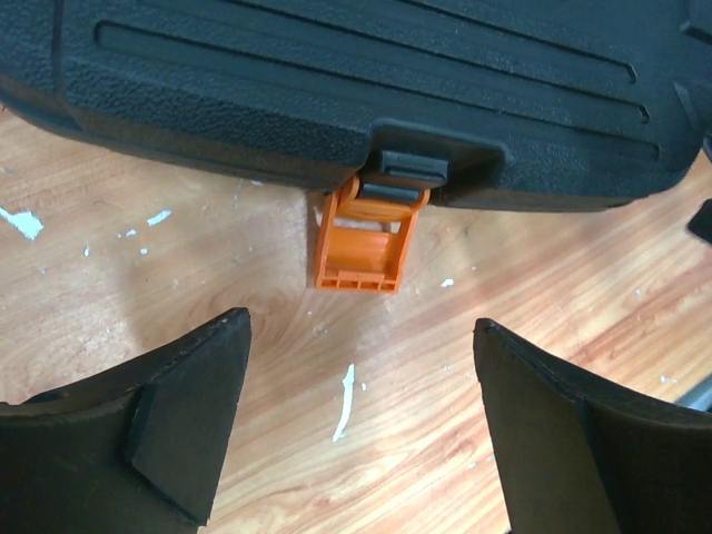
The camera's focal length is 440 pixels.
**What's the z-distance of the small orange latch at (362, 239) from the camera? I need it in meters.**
0.180 m

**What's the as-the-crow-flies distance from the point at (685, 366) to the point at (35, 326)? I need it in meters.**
0.336 m

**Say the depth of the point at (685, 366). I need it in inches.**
10.4 in

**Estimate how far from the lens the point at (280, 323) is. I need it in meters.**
0.177 m

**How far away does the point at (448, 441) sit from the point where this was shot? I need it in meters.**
0.208 m

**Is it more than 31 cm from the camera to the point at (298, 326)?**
No

